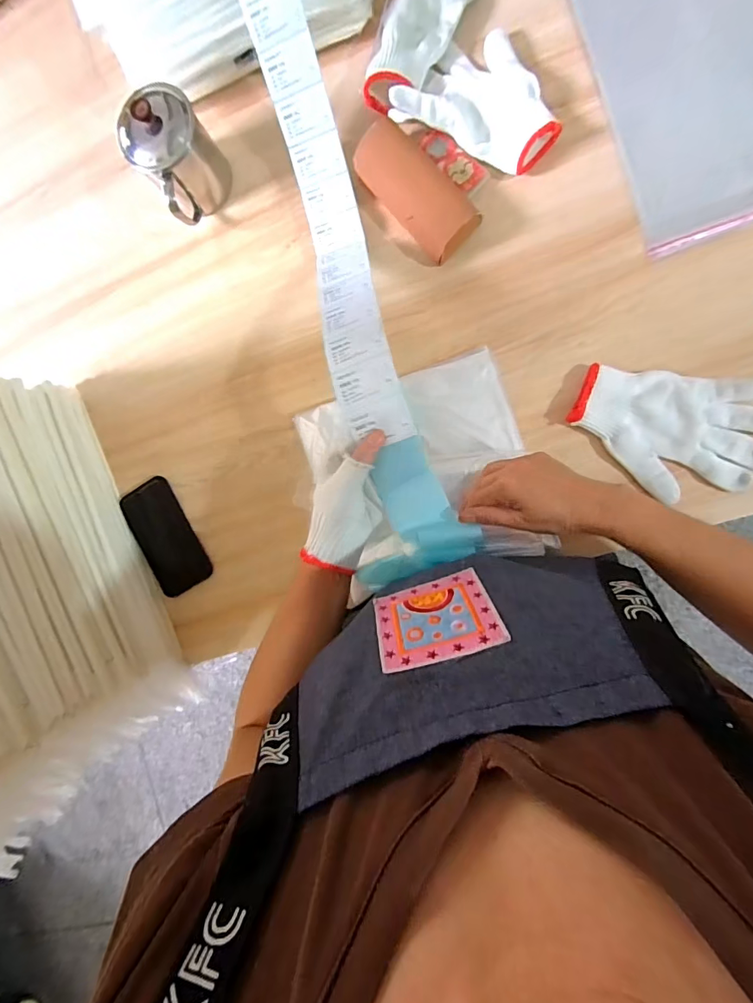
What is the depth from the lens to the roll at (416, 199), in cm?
48.1
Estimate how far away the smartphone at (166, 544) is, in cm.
58.3
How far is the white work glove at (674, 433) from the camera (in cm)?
46.6
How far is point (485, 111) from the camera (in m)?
0.450
